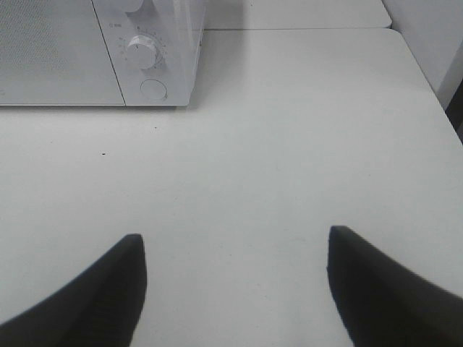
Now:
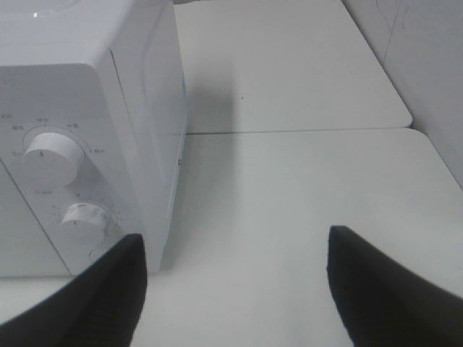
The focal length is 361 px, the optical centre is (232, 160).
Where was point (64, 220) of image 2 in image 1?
[129, 45]
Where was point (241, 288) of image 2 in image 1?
[247, 122]
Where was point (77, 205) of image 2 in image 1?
[137, 36]
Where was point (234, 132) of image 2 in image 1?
[244, 29]
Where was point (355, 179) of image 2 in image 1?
[339, 61]
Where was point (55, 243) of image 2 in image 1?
[117, 74]
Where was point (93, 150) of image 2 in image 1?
out of view
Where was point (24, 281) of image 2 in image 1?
[90, 113]
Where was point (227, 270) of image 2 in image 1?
[237, 112]
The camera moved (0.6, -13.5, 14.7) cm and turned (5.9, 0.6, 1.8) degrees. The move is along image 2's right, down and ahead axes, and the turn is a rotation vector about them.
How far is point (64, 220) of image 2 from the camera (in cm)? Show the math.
Same point in image 1: (129, 45)
Lens distortion: small
Corrected for the turn = (129, 45) rotated by (-5.9, -0.6, -1.8) degrees = (125, 88)
Shift in y = 88 - 220 = -132 px
Pixels from centre = 88 - 160 = -72 px
Depth = (focal length * move down - pixels from centre * move ahead) / shift = (361 * (-13.5) - (-72) * 14.7) / (-132) = (-4873.5 - (-1058.4)) / (-132) = -3815.1 / (-132) = 28.9 cm
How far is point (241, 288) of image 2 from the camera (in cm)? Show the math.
Same point in image 1: (247, 122)
Lens distortion: small
Corrected for the turn = (247, 122) rotated by (-5.9, -0.6, -1.8) degrees = (243, 159)
Shift in y = 159 - 288 = -129 px
Pixels from centre = 159 - 160 = -1 px
Depth = (focal length * move down - pixels from centre * move ahead) / shift = (361 * (-13.5) - (-1) * 14.7) / (-129) = (-4873.5 - (-14.7)) / (-129) = -4858.8 / (-129) = 37.7 cm
